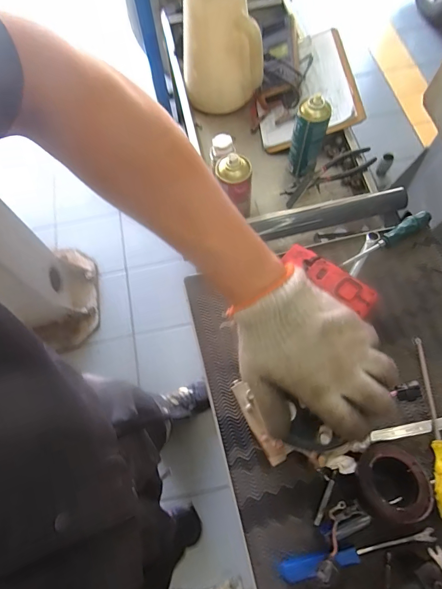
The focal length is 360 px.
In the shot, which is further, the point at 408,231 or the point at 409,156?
the point at 409,156

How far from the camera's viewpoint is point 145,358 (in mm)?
1416

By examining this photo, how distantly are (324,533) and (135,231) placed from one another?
1391 mm

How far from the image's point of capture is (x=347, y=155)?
30.03 inches

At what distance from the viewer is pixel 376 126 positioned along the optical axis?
71.12 inches

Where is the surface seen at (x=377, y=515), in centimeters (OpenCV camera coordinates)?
(19.6, 27.6, 45.3)

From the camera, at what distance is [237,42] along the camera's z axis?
75.4cm

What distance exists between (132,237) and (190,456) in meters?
0.936

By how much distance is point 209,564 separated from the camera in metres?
1.201

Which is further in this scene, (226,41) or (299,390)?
(226,41)

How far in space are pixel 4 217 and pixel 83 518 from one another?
1126mm

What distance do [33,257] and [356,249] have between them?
1085mm

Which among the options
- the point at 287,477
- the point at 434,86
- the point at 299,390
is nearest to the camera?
the point at 299,390

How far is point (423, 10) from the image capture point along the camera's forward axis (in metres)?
1.930

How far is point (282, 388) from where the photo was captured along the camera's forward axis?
12.59 inches

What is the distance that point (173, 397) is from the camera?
51.74 inches

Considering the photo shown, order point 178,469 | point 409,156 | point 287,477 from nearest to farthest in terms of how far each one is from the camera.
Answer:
1. point 287,477
2. point 178,469
3. point 409,156

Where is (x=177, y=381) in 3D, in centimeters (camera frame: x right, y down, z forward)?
(-16.2, 32.5, 135.0)

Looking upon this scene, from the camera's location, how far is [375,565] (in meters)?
0.461

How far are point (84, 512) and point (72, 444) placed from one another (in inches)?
1.91

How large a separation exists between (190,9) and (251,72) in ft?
0.564

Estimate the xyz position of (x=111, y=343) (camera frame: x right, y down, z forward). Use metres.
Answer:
(-0.443, 0.198, 1.471)

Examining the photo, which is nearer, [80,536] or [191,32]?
[80,536]
